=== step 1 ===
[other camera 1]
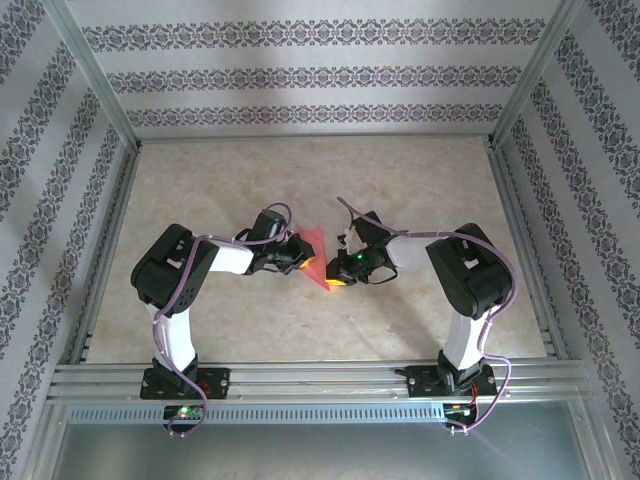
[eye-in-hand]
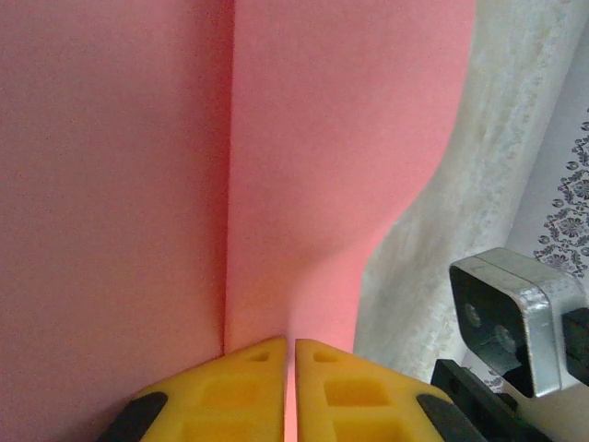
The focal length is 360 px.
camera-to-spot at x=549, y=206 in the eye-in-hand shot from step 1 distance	22.1 inches
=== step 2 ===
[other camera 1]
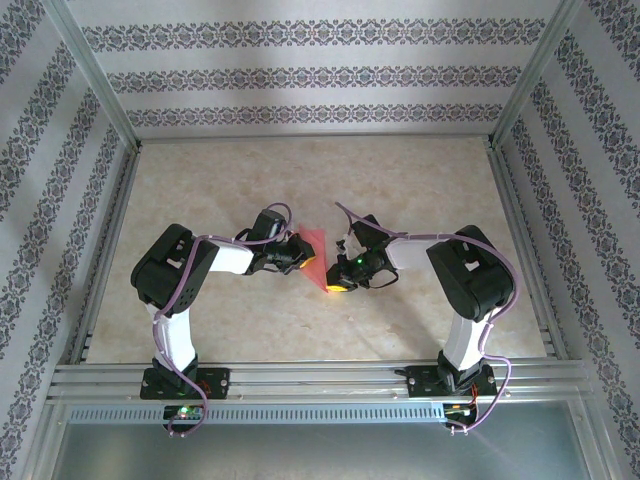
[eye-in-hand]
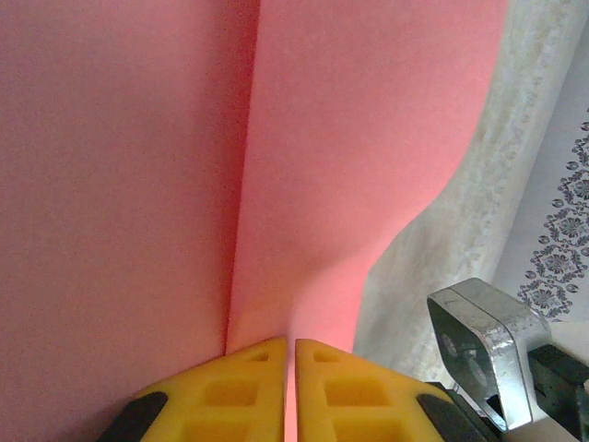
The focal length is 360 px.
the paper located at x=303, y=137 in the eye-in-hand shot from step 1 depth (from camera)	3.5 inches
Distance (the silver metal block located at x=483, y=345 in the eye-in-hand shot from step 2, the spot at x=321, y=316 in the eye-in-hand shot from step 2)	2.2 inches
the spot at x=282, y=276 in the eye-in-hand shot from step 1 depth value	3.8 inches
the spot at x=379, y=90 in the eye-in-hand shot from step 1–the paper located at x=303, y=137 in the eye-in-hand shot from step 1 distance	1.3 inches
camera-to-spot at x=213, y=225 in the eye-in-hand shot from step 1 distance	2.8 inches
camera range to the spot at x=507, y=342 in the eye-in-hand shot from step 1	5.1 inches
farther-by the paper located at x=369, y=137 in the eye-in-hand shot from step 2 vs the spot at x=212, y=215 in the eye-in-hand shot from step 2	1.4 inches
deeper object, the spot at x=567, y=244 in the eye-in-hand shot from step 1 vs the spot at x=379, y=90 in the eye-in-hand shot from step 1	the spot at x=567, y=244 in the eye-in-hand shot from step 1
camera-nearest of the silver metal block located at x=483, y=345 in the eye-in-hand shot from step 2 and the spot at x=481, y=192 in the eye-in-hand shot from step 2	the silver metal block located at x=483, y=345 in the eye-in-hand shot from step 2
